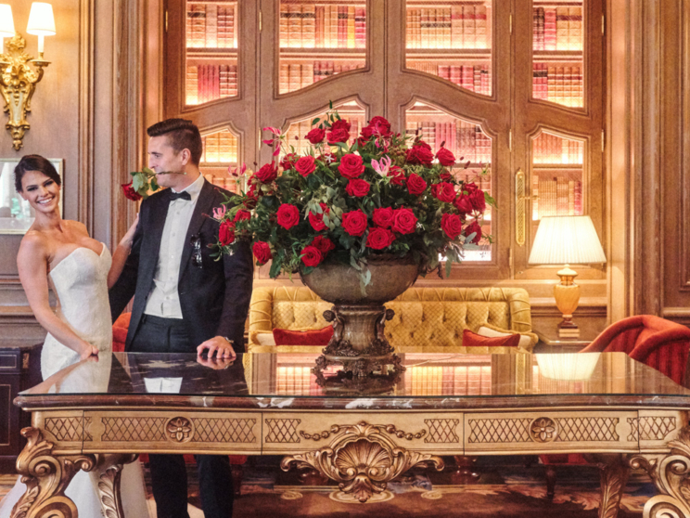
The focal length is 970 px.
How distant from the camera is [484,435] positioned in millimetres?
2652

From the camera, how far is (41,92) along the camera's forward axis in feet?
17.7

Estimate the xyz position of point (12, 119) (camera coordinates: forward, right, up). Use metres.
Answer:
(5.33, -1.80, 0.76)

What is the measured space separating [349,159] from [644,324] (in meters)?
2.46

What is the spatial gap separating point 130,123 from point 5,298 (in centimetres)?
118

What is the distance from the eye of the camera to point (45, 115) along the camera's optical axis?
5416 mm

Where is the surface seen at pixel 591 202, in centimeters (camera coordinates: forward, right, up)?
(584, 151, 35)

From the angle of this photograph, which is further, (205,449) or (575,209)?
(575,209)

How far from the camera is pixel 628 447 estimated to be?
2661 mm

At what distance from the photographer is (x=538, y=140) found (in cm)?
583

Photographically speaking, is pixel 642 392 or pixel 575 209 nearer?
pixel 642 392

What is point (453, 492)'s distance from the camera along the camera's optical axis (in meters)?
4.82

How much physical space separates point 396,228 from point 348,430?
1.86ft

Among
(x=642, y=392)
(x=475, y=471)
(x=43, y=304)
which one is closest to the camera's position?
(x=642, y=392)

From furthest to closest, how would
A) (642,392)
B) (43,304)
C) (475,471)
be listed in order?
(475,471) > (43,304) > (642,392)

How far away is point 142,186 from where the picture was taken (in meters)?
3.71

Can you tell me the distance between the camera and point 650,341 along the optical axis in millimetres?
4300

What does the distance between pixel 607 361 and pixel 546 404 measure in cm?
61

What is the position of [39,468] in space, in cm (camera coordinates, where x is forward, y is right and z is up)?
(269, -81, -56)

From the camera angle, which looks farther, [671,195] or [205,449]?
[671,195]

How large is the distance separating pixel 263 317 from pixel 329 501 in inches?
54.7

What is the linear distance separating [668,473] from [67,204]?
3779mm

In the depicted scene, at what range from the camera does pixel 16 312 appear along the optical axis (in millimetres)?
5440
